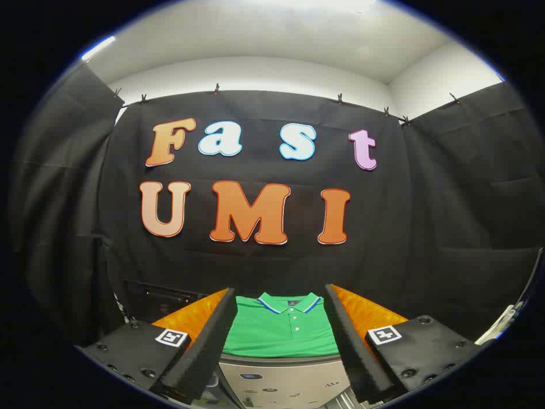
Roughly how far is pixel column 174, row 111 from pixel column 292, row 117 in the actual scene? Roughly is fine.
734 millimetres
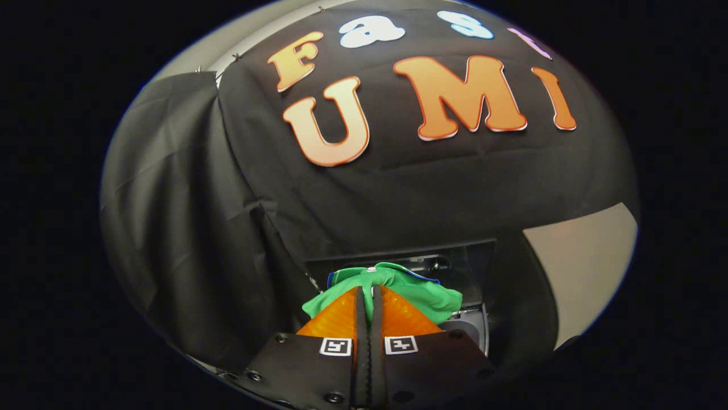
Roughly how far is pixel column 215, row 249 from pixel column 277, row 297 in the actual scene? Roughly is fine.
379 millimetres
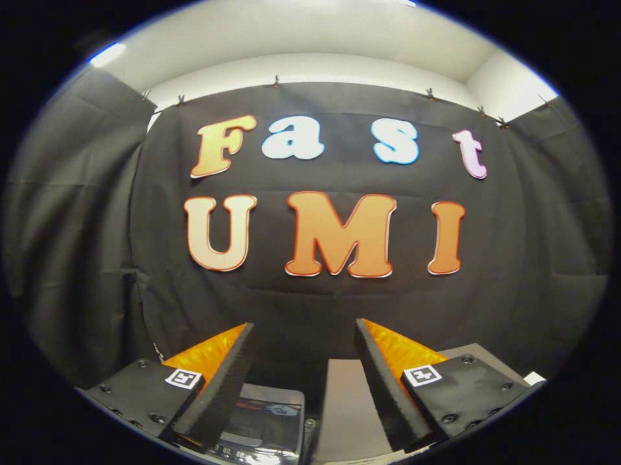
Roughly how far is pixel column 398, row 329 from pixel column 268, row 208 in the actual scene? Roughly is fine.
742 millimetres
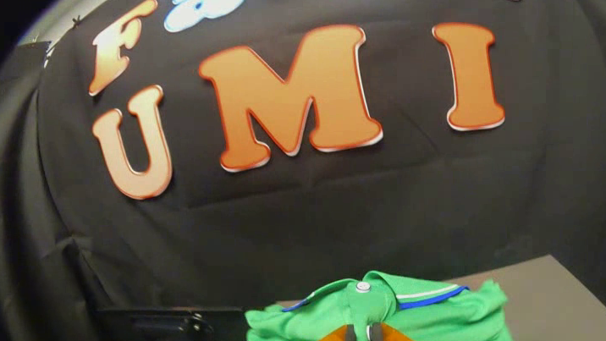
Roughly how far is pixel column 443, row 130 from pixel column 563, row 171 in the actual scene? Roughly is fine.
430 millimetres
